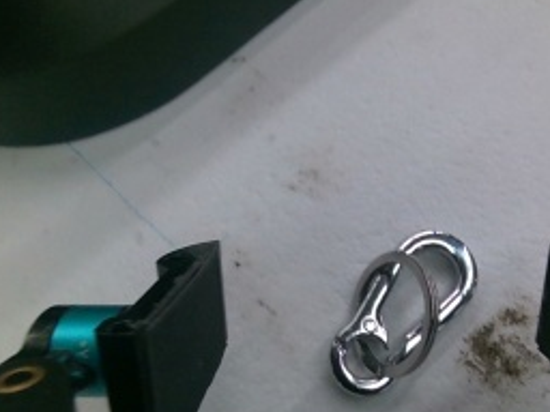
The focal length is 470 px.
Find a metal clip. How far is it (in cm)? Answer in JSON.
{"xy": [364, 335], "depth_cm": 11.8}
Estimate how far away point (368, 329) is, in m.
0.118
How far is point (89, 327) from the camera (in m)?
0.074
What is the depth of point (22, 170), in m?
0.151
